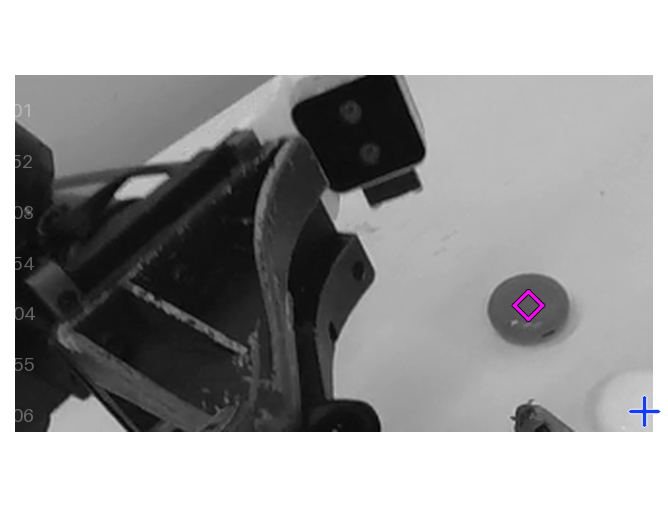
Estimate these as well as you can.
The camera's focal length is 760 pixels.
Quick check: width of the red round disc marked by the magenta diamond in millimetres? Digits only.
49
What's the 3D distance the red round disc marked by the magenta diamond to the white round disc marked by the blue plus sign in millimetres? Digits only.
99
